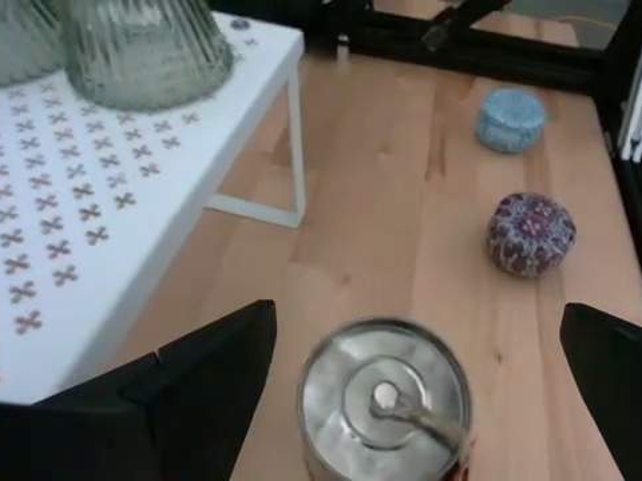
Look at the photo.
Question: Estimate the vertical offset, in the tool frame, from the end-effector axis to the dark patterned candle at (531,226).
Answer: down 4.1 cm

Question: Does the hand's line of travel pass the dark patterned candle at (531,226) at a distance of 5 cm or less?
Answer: no

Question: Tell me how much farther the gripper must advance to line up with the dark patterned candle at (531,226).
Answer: about 21.0 cm

